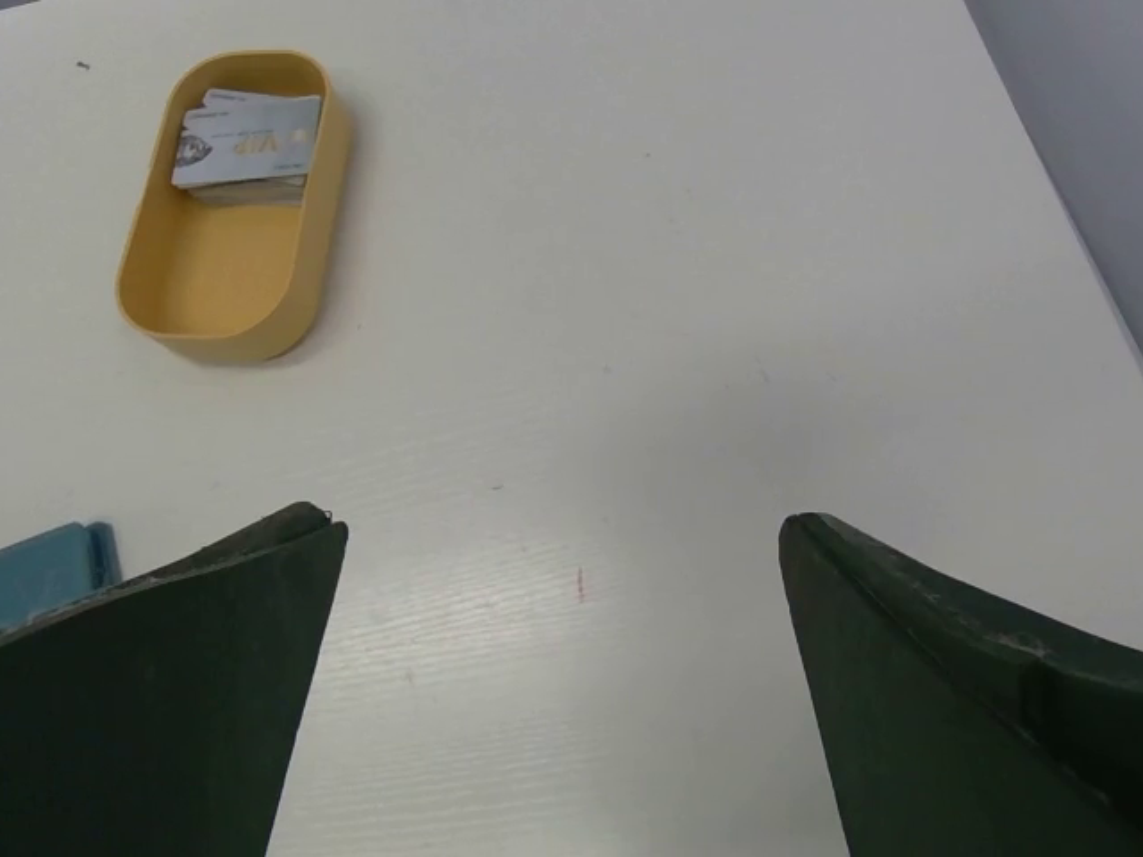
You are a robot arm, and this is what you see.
Input: Which half of a non-mirrored copy of this photo contains the card holder near x=33, y=577, left or right?
Output: Left.
Input: Going by the picture, should the tray near x=222, y=338 be shifted left or right to make it less off-centre?
Output: Right.
